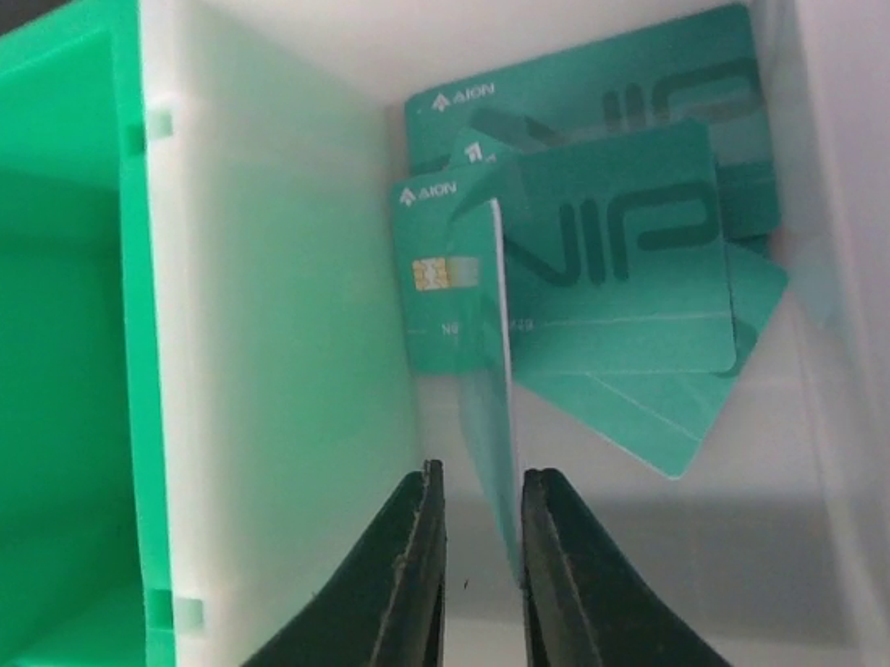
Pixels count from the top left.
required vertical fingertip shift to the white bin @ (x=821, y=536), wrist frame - down: 3.7 centimeters
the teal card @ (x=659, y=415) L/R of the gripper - right
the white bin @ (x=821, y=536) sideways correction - right: 7.4 centimeters
